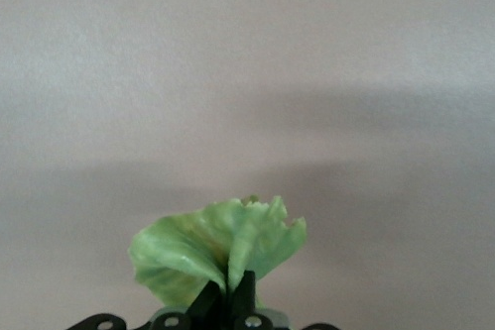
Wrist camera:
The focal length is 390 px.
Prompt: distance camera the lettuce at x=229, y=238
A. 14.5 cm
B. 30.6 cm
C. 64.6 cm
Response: A.

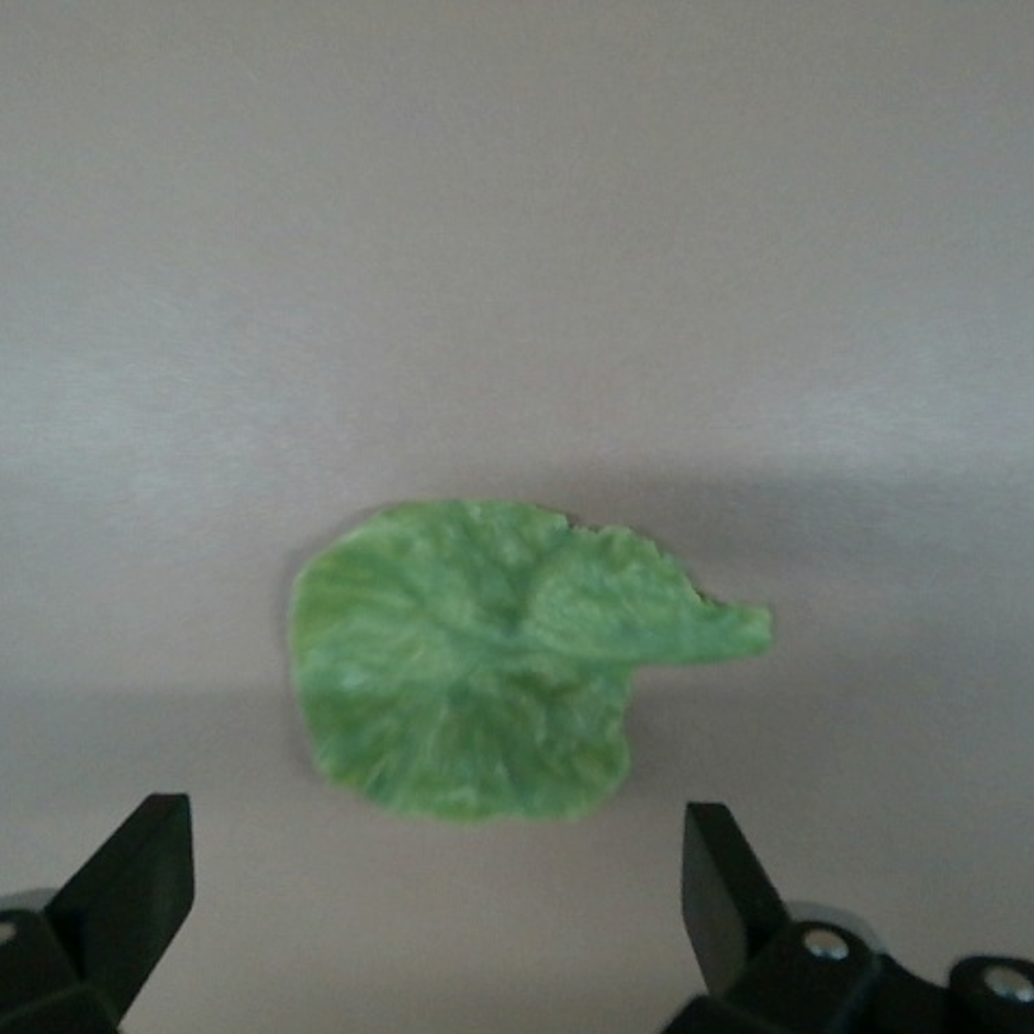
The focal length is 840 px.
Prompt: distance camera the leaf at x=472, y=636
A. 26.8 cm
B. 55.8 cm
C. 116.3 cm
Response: A.

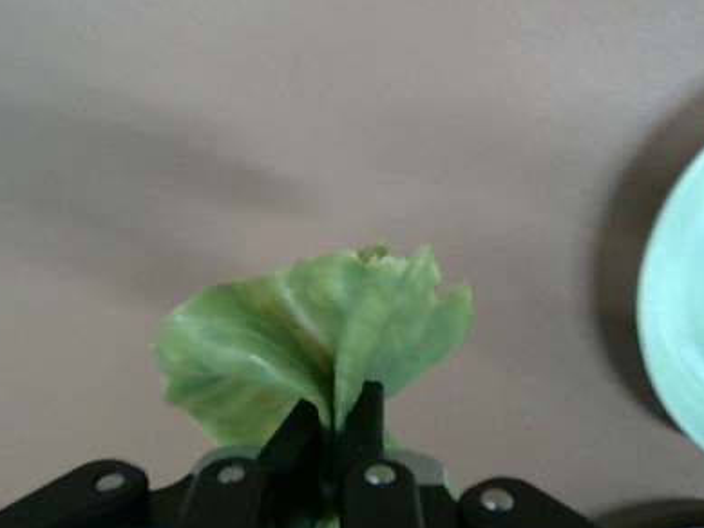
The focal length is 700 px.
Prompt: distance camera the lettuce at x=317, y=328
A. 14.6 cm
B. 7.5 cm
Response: A.

